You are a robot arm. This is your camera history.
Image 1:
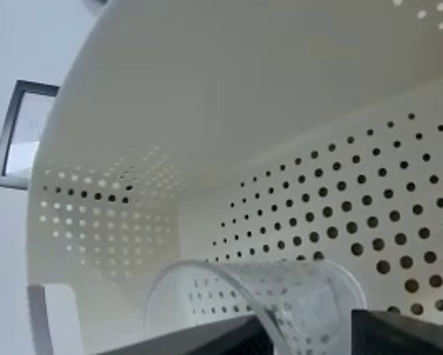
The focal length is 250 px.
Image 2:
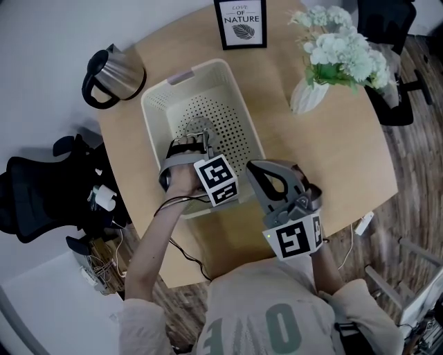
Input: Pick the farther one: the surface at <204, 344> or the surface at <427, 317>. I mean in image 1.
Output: My answer is the surface at <427, 317>.
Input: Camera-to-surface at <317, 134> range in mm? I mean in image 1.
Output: Estimated at 212 millimetres.
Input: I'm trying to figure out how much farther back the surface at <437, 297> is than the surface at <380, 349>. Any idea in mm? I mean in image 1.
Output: 62 millimetres farther.
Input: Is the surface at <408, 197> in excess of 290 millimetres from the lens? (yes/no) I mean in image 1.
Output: no
